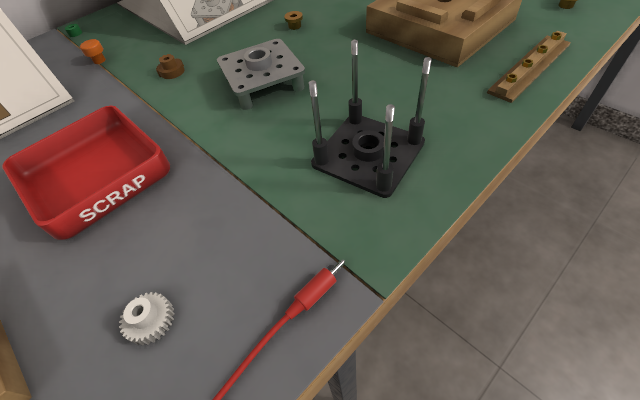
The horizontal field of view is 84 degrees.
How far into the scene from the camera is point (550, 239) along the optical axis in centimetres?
111.3

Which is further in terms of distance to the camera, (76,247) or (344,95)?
(344,95)

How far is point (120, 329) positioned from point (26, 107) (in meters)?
0.277

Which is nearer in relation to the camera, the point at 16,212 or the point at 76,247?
the point at 76,247

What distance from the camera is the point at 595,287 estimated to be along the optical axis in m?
1.010

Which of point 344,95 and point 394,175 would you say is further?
point 344,95

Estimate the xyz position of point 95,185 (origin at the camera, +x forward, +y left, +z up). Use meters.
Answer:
(0.297, 0.187, 0.012)

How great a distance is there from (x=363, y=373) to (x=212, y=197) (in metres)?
0.811

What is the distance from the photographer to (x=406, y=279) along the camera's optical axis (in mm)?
231

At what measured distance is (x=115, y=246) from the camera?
0.860 ft

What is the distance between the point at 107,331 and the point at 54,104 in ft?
0.894

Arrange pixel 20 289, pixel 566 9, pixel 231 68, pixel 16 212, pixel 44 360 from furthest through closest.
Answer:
1. pixel 566 9
2. pixel 231 68
3. pixel 16 212
4. pixel 20 289
5. pixel 44 360

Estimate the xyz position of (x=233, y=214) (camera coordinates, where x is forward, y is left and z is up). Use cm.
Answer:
(27.1, 6.6, -1.1)

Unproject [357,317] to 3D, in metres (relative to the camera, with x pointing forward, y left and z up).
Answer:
(0.215, -0.023, -0.071)

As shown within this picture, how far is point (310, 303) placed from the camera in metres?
0.214

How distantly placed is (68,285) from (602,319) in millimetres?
1200

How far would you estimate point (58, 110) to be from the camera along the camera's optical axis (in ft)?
1.228

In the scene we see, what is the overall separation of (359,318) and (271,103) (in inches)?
8.91

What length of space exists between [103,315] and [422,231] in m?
0.218

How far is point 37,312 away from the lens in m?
0.235

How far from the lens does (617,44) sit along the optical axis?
379 mm

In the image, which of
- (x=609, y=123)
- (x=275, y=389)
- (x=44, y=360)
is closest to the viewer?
(x=275, y=389)

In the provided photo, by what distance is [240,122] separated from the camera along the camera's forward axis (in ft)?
1.104
